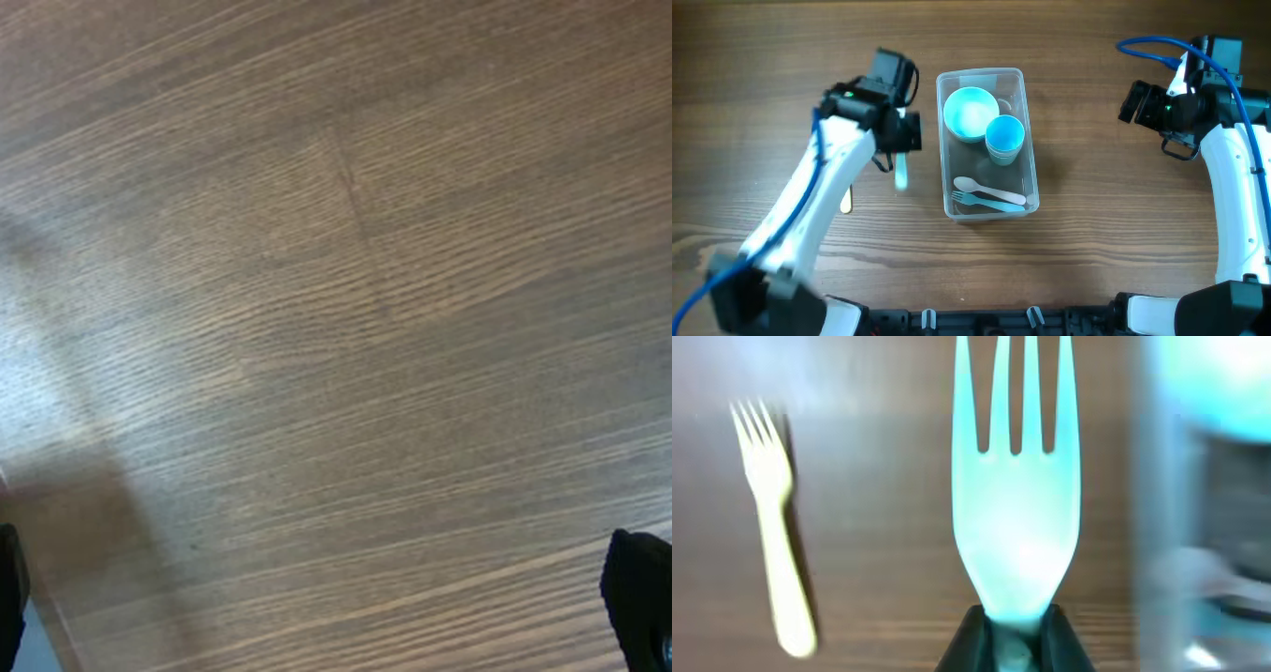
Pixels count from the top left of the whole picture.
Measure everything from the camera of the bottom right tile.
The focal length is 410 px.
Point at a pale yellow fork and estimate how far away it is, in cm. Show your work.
Location: (775, 525)
Endpoints: (754, 407), (805, 658)
Apparent span = √((805 − 754)² + (658 − 407)²) = 256 px
Actual span ≈ 16.4 cm
Distance from the camera = focal length × actual span ÷ apparent span = 410 × 16.4 ÷ 256 = 26.3 cm
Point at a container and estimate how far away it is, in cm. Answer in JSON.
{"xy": [1159, 566], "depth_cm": 26.3}
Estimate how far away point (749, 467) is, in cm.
24.5
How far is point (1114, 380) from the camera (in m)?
0.242
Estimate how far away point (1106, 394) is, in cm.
24.4
